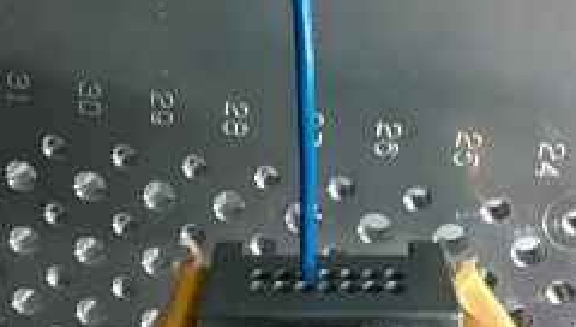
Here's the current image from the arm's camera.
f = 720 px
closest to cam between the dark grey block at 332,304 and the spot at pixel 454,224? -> The dark grey block at 332,304.
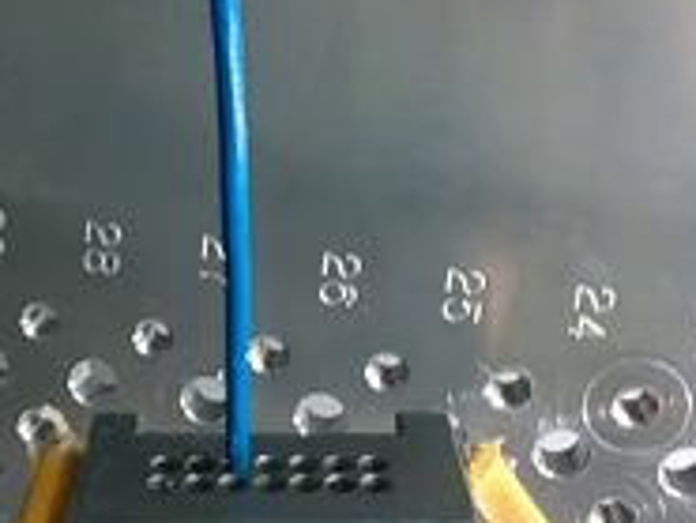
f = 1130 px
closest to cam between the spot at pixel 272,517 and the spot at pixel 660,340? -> The spot at pixel 272,517.
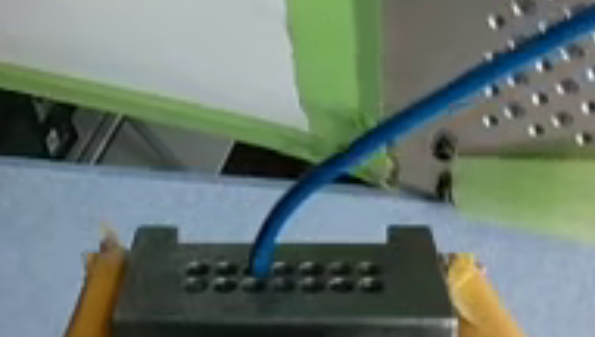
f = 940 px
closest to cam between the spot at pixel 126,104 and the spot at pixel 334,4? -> The spot at pixel 334,4.
